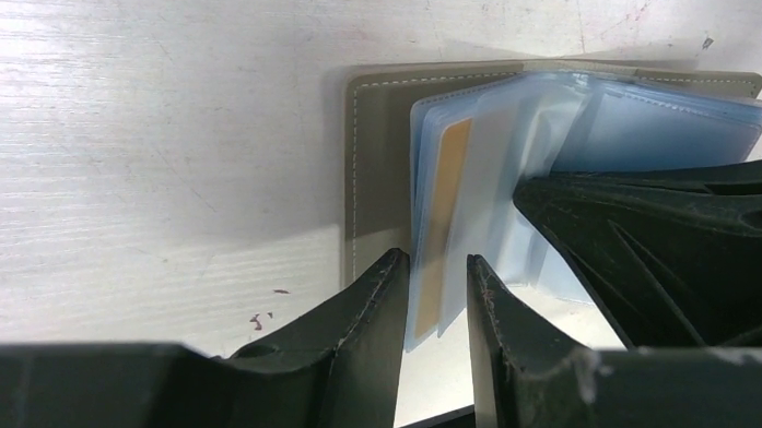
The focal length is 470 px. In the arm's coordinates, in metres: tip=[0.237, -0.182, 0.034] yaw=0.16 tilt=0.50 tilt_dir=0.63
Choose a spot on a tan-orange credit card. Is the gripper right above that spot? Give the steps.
Tan-orange credit card: at (450, 191)
Where the gripper would land: (425, 244)
Offset right in the image ≈ 0.010 m
Offset up in the image ≈ 0.018 m
Image right, in the arm's axes = (cos(yaw), sin(yaw)) = (cos(0.16), sin(0.16)) = (0.987, 0.159)
Image up, in the arm's axes = (-sin(yaw), cos(yaw)) = (-0.159, 0.987)
Move = offset right × image right + offset up × image up = 0.010 × (0.987, 0.159) + 0.018 × (-0.159, 0.987) = (0.007, 0.019) m
Goal = tip + move = (0.237, -0.182) + (0.007, 0.019) = (0.244, -0.163) m
Length of the move = √(0.007² + 0.019²) = 0.02025 m
Lined up (within 0.02 m)? 0.02025 ≥ 0.02, so no
